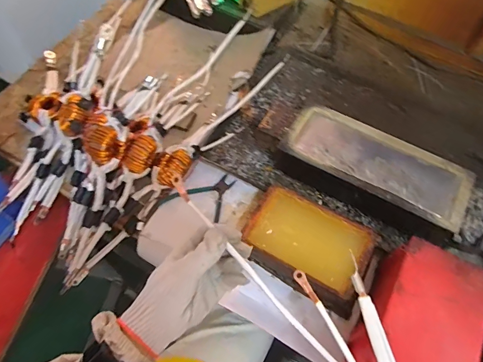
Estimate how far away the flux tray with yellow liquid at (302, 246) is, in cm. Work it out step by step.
Edge pixels: (244, 216), (366, 276)
Actual size ≈ 23.4 cm
Size in the image = √((366 - 244)² + (276 - 216)²) = 136 px
Focal length ≈ 360 px
Depth = focal length × actual size / size in the image = 360 × 23.4 / 136 = 61.9 cm
